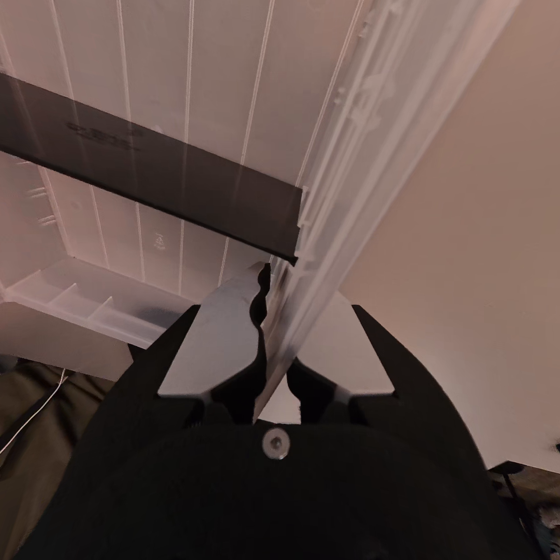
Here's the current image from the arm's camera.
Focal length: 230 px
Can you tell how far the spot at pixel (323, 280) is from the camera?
6.5 cm
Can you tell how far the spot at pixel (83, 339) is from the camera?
31.1 cm
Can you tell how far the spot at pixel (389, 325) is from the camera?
19.1 cm
